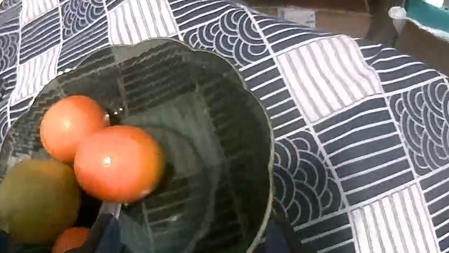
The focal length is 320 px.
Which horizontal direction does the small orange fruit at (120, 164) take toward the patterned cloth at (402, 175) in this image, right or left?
Right
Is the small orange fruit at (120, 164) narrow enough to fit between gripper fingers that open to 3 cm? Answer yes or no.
No
